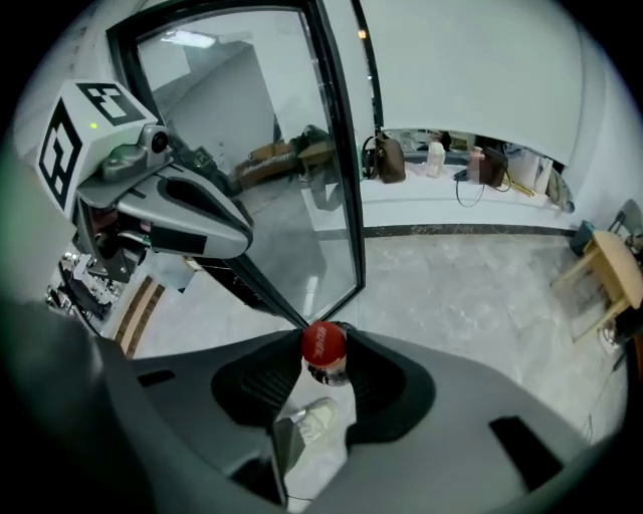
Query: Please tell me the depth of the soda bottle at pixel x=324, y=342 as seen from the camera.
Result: 9.5 cm
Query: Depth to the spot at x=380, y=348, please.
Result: 6.7 cm
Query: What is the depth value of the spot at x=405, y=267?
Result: 83.8 cm
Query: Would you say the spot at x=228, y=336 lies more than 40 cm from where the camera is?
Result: yes
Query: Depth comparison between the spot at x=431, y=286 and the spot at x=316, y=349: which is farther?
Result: the spot at x=431, y=286
